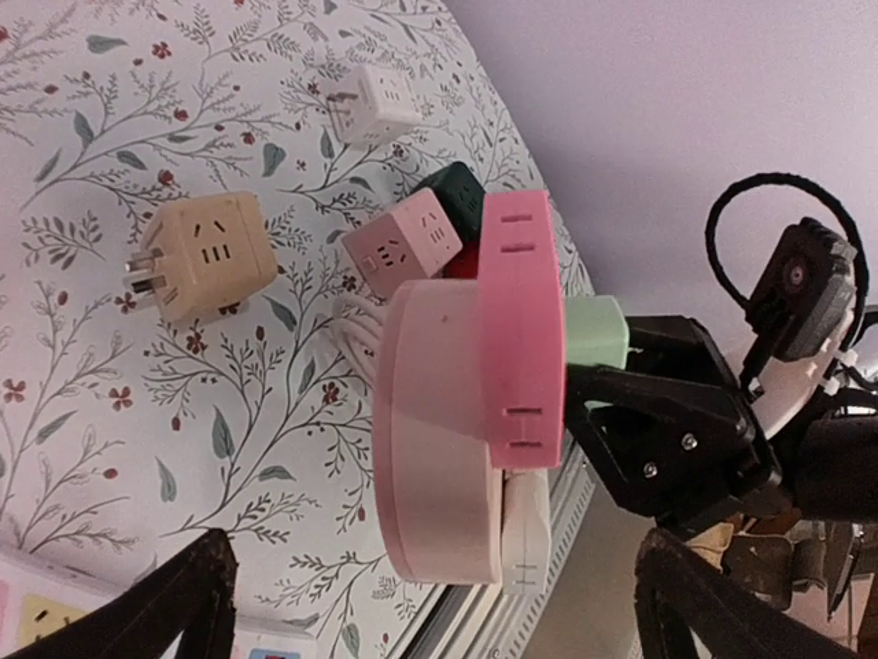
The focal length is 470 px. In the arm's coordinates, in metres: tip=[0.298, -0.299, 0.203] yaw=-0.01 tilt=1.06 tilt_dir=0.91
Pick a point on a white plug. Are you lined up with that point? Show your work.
White plug: pixel (373, 109)
Spot straight below the gripper: (169, 495)
Error right in the picture ≈ 0.089 m
Error up in the picture ≈ 0.295 m
Picture right, in the arm's axes = (cos(yaw), sin(yaw)) = (cos(-0.01), sin(-0.01)) = (1.000, -0.010)
Picture up, in the arm's axes = (-sin(yaw), cos(yaw)) = (0.010, 1.000)
Move = error right · picture right + error up · picture up = 0.089 · (1.000, -0.010) + 0.295 · (0.010, 1.000) = (0.092, 0.294) m
New position = tip + move = (0.298, -0.299) + (0.092, 0.294) = (0.390, -0.005) m
Length of the move = √(0.092² + 0.294²) = 0.308 m
Lined up (within 0.02 m)? 0.308 ≥ 0.02, so no
